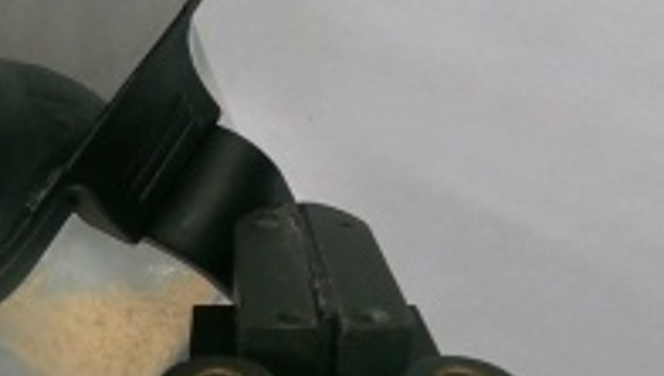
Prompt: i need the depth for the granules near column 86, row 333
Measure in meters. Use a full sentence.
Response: The granules near column 86, row 333 sit 0.169 m from the camera.

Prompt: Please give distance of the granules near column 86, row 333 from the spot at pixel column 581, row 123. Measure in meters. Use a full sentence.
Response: From the granules near column 86, row 333 to the spot at pixel column 581, row 123 it is 0.125 m.

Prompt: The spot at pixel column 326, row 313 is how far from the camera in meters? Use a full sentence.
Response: Along the camera's viewing axis, the spot at pixel column 326, row 313 is 0.077 m out.

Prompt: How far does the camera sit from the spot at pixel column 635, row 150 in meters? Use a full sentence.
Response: The distance between the lens and the spot at pixel column 635, row 150 is 0.173 m.

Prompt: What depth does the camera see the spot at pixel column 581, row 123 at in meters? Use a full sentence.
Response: The image puts the spot at pixel column 581, row 123 at a depth of 0.178 m.

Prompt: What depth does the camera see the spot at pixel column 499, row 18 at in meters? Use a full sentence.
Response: The range from the camera to the spot at pixel column 499, row 18 is 0.197 m.

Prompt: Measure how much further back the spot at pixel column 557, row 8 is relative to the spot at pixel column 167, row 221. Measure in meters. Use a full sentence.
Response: The difference in camera distance, the spot at pixel column 557, row 8 minus the spot at pixel column 167, row 221, is 0.105 m.

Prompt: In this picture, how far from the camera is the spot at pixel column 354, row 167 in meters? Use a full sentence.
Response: The spot at pixel column 354, row 167 sits 0.181 m from the camera.

